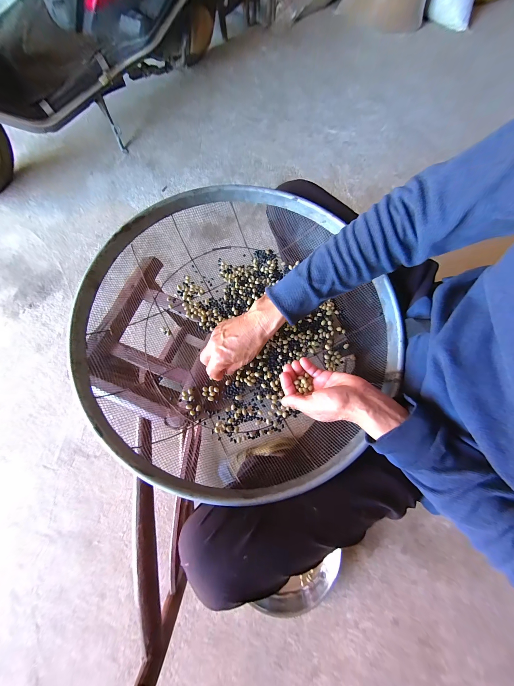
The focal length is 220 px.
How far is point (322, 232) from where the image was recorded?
0.438 metres

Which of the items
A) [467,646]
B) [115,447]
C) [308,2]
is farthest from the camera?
[308,2]

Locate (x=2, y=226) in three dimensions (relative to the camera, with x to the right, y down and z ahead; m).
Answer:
(-1.133, -0.520, 0.979)

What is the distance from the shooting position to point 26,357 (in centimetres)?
82.9

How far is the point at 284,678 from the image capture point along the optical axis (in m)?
0.562

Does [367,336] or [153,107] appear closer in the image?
[367,336]

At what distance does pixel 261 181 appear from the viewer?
40.42 inches

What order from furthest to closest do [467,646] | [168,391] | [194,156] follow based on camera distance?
[194,156] → [467,646] → [168,391]

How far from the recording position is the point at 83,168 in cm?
106.1

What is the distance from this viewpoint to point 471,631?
566 mm

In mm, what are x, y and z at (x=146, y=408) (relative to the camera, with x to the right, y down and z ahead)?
(-201, 119, 400)

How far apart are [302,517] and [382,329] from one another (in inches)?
12.71

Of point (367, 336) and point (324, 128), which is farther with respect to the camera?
point (324, 128)

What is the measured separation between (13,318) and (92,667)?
1125mm

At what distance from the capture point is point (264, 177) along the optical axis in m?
1.019

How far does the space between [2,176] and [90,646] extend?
1.757m

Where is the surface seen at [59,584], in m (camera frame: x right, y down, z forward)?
(-0.585, 0.717, 0.651)

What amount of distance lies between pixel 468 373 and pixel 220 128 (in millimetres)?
1474

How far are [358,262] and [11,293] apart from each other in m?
1.290

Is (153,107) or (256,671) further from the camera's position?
(153,107)

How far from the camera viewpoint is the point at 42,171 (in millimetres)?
1082

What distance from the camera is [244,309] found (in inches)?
17.50

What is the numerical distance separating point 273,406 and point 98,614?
0.841m
